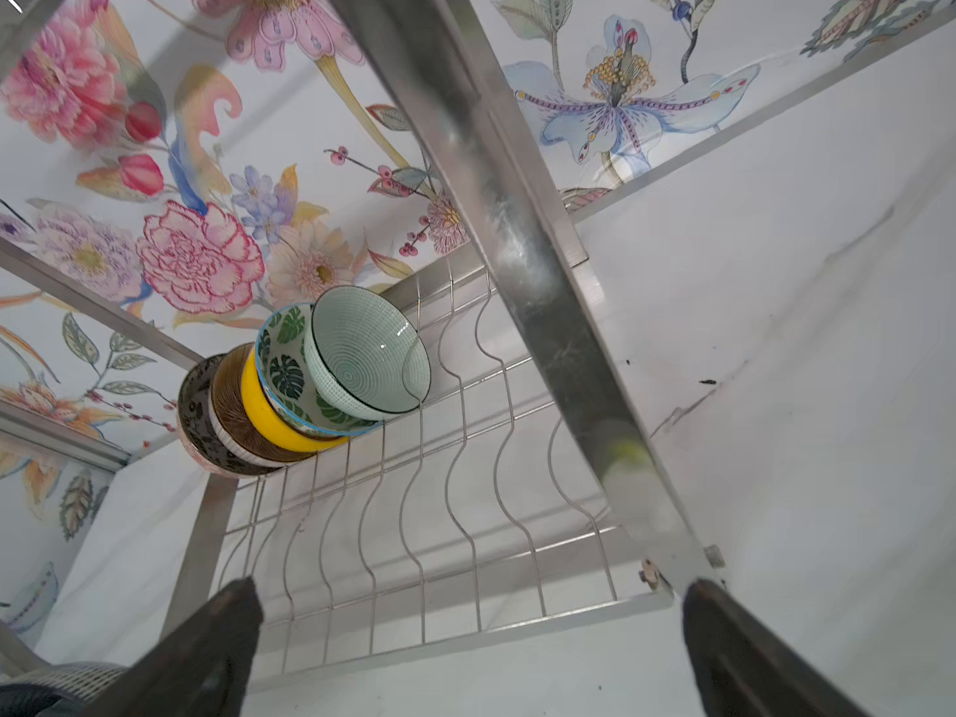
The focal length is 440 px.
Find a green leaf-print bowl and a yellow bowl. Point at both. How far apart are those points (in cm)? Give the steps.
Green leaf-print bowl: pixel (287, 383), depth ≈ 33.1 cm
Yellow bowl: pixel (269, 423), depth ≈ 33.3 cm
Gap in the image plane ≈ 3.2 cm
Depth gap = 33.3 - 33.1 = 0.2 cm
Distance = √(gap in the image plane² + depth gap²) = √(3.2² + 0.2²) = 3.2 cm
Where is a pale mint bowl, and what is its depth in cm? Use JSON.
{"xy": [387, 364], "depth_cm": 37.9}
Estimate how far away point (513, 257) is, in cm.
11.3
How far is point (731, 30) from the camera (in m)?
0.368
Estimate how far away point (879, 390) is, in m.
0.231
